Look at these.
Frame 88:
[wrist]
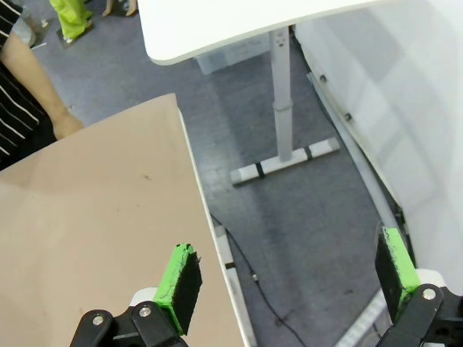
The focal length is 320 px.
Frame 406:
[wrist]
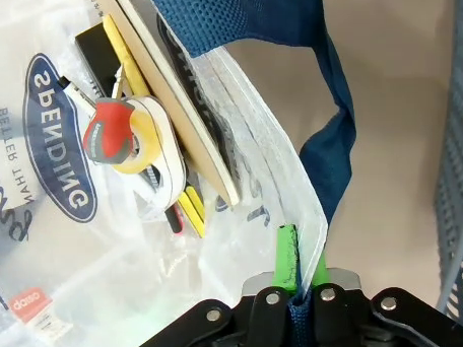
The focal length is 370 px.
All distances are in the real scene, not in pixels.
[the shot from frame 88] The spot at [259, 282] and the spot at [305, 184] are 17.4in apart.
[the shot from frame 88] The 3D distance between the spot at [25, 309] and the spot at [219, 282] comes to 12.5in.
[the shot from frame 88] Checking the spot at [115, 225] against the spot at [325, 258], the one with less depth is the spot at [115, 225].
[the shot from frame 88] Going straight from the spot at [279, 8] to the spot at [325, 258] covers 34.9in.
